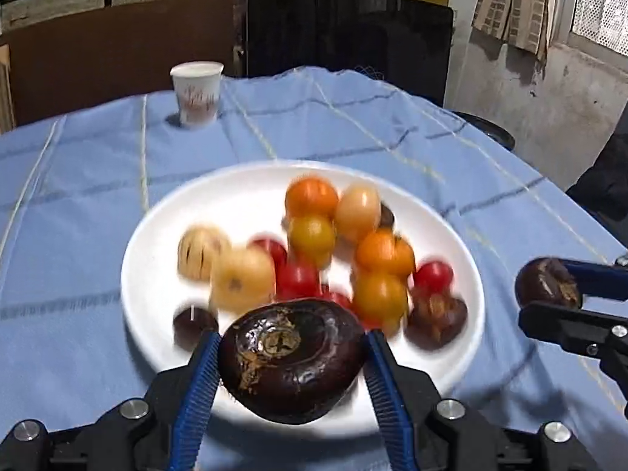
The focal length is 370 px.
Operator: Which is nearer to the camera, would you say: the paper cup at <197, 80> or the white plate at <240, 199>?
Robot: white plate
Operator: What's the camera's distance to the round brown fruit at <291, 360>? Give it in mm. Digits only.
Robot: 105
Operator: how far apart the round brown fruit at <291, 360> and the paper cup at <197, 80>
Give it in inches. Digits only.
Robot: 17
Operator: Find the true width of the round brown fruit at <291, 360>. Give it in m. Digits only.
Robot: 0.05
